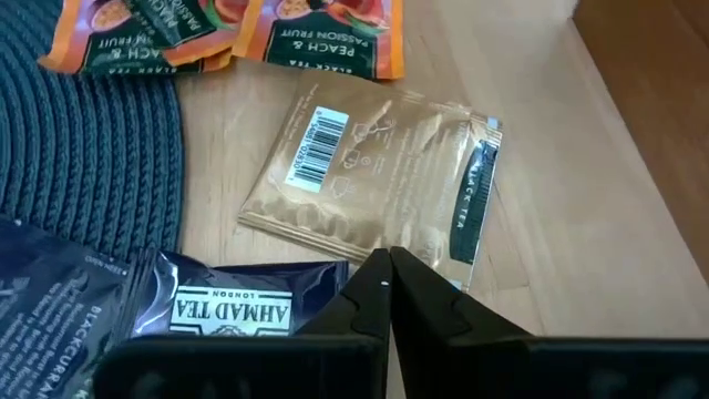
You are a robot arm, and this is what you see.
Operator: How wide is the beige sachet, so I know how far to open the claw? No need to be exact. Tell me briefly.
Robot: The physical width of the beige sachet comes out to 3 inches.
Operator: depth of the beige sachet
No need to be exact. Tell me briefly.
Robot: The depth of the beige sachet is 5 inches.
